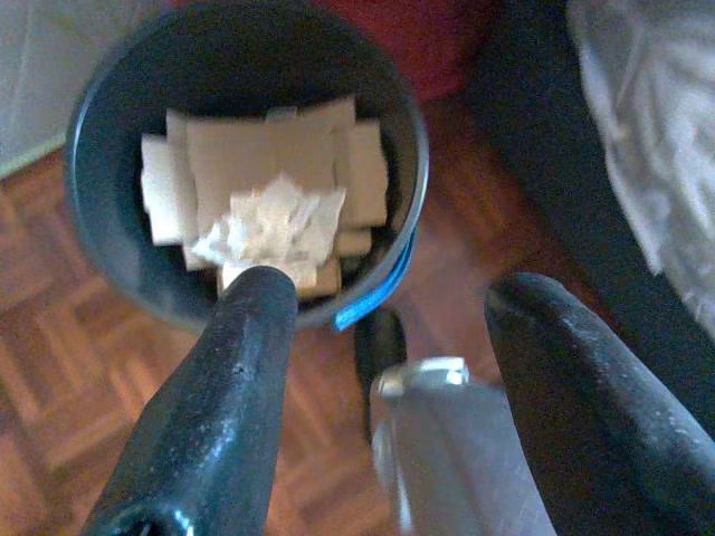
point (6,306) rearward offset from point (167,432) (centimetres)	58.8
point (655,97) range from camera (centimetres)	38.1
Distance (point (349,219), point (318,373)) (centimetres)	25.7
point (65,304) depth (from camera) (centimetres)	64.7
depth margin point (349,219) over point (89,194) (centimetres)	11.2
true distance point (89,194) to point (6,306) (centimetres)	40.4
